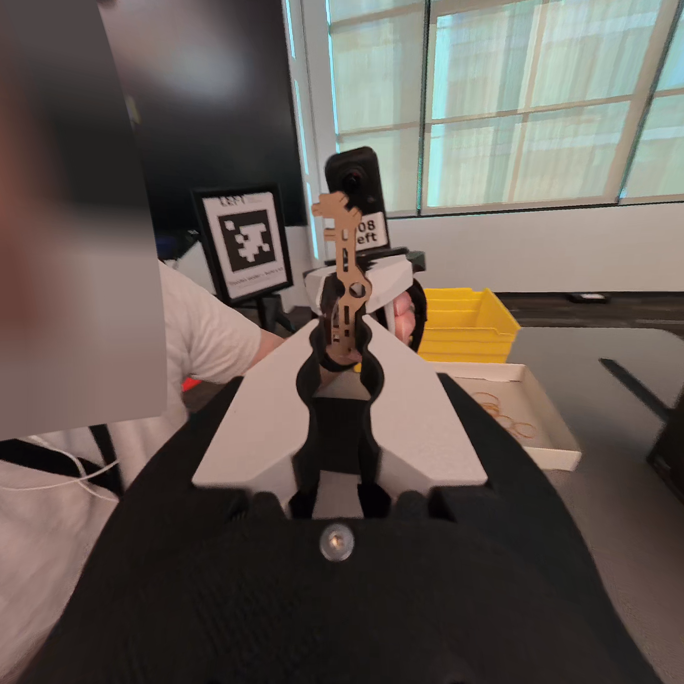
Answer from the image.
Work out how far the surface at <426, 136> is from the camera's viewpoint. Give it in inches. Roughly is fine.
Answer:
94
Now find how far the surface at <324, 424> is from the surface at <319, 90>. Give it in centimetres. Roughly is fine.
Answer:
289
